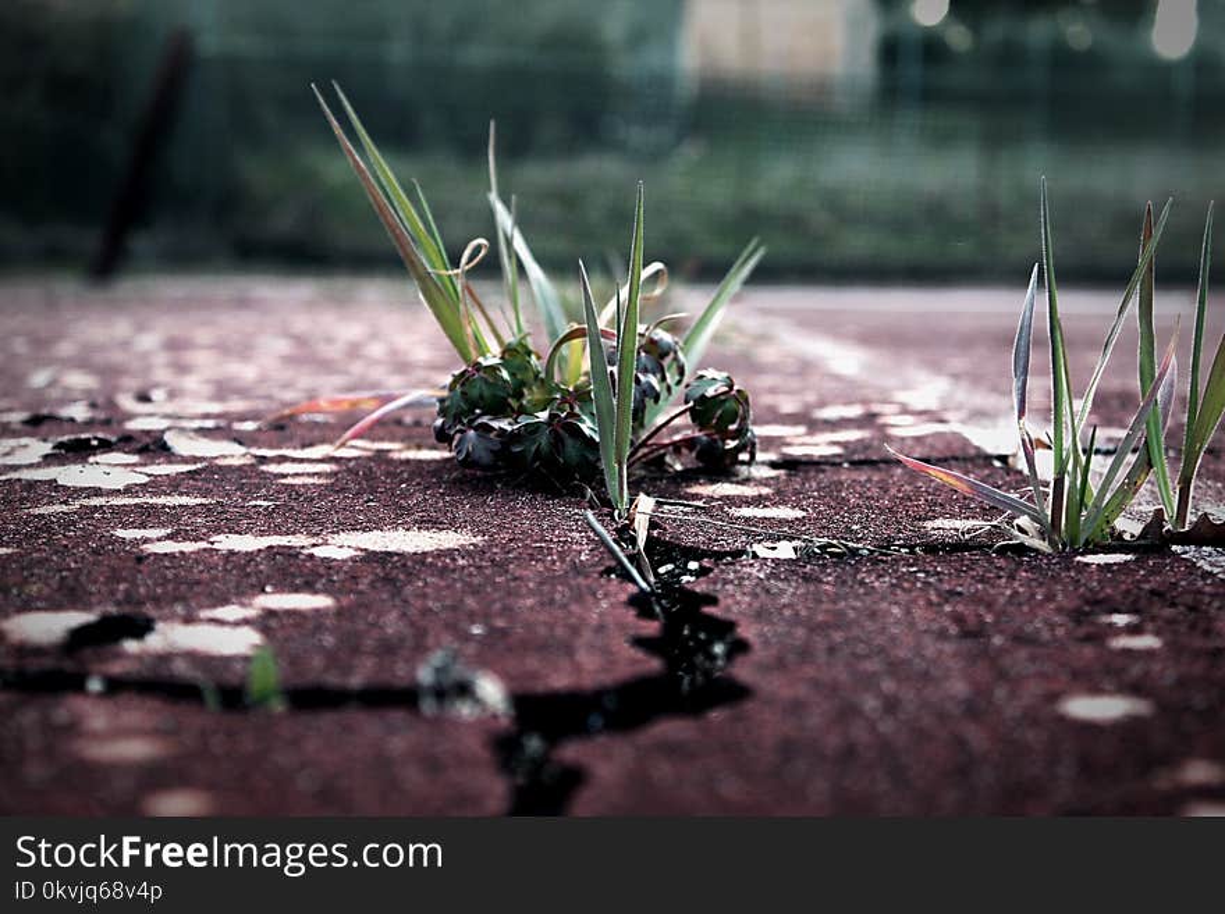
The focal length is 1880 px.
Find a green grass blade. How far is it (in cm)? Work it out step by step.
Position in the image: (628, 348)
Endpoints: (622, 501), (639, 181)
Span in the image = sqrt((639 - 622)**2 + (501 - 181)**2) = 320 px
Actual span ~ 8.3 cm
Distance = focal length * actual span / span in the image = 1880 * 8.3 / 320 = 48.8 cm
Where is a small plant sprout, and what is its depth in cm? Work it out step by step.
Position in the image: (578, 362)
Endpoints: (315, 91), (749, 458)
Span in the image = sqrt((749 - 315)**2 + (458 - 91)**2) = 568 px
Actual span ~ 16.4 cm
Distance = focal length * actual span / span in the image = 1880 * 16.4 / 568 = 54.3 cm
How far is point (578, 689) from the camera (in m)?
0.377
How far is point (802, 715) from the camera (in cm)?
36.7
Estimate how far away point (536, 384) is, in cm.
54.7
